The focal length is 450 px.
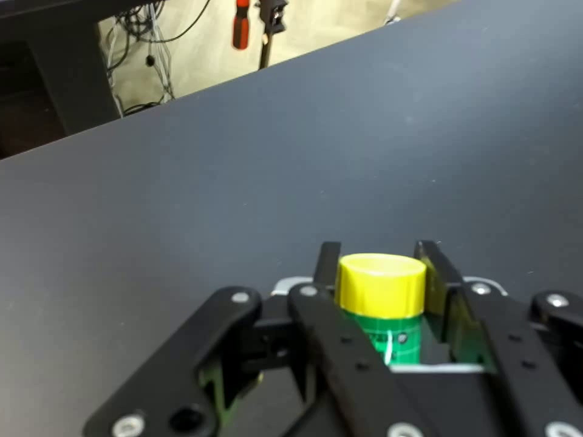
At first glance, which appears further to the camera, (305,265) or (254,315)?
(305,265)

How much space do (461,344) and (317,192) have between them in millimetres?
293

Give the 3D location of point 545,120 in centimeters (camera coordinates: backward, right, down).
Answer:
(-47.7, 27.4, -10.6)

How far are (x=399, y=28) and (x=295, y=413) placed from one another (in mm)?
428

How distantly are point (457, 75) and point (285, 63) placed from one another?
19.2cm

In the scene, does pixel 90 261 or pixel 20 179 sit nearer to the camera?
pixel 90 261

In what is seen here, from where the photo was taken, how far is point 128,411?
3.20 inches

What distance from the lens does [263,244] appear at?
0.36m

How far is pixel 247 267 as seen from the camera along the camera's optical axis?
1.132 feet

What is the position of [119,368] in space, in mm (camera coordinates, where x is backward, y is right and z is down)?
(-297, -114, 100)

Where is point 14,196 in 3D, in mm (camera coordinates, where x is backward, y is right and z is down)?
(-344, -211, -16)

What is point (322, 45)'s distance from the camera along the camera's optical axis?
5.433 ft

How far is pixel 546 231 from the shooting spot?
40.8cm

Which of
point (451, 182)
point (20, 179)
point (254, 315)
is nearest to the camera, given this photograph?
point (254, 315)

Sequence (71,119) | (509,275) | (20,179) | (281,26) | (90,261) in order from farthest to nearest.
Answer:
(71,119) → (281,26) → (509,275) → (20,179) → (90,261)

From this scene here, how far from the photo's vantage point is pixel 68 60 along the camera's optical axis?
1.938 ft

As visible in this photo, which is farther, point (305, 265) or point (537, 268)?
point (537, 268)

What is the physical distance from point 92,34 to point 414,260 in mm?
585

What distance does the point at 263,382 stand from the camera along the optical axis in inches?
4.01

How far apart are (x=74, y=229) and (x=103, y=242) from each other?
0.02 metres

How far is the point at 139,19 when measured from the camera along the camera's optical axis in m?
1.42

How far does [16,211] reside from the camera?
0.34m

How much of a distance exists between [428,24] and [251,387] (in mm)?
530
